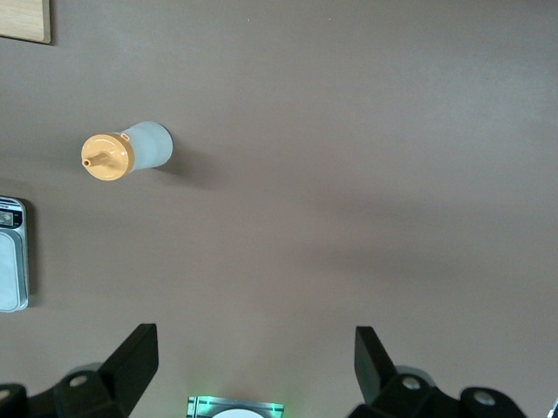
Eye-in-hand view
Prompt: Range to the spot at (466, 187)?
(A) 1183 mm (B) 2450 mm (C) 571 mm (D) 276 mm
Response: C

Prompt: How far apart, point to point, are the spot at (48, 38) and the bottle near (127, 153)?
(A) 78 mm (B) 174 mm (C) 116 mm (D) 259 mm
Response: D

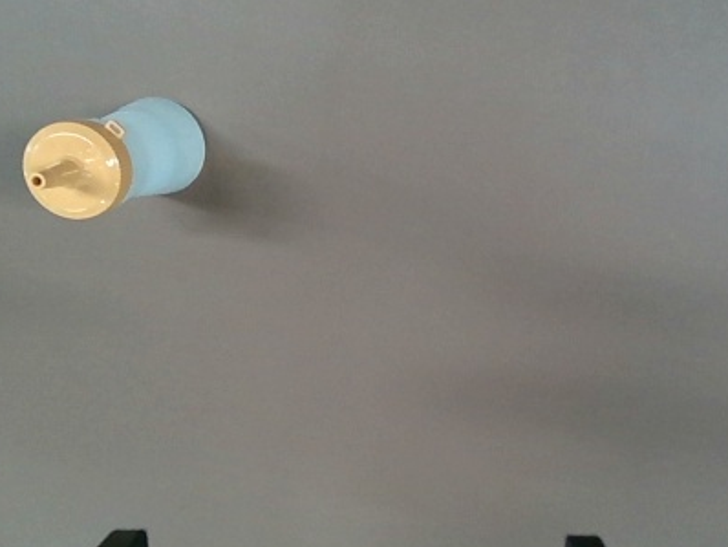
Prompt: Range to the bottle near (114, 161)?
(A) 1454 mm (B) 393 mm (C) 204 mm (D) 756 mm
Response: B

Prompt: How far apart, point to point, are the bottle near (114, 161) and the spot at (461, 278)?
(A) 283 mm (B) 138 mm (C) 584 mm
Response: A

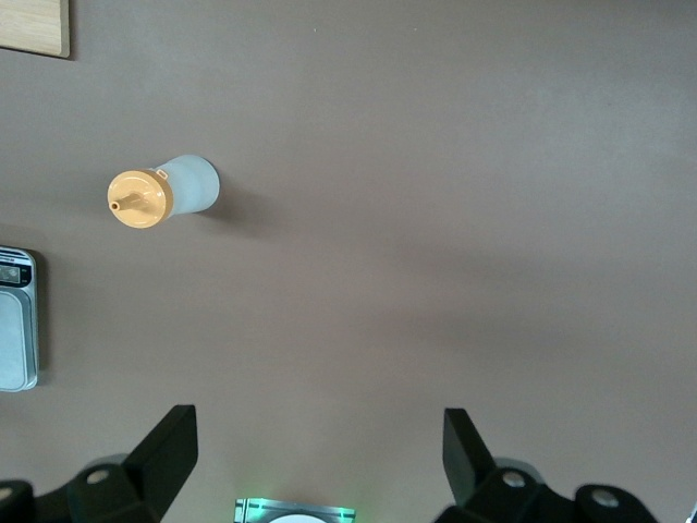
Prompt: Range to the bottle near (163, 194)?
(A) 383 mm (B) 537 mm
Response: A

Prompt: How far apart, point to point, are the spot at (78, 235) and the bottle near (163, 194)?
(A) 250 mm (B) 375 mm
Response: A

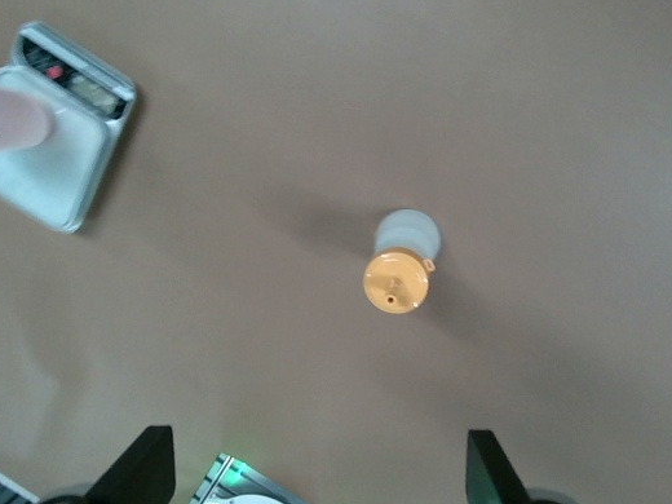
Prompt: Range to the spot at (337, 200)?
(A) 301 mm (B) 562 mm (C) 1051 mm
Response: B

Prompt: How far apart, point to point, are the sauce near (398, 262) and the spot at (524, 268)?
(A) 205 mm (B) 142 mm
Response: A

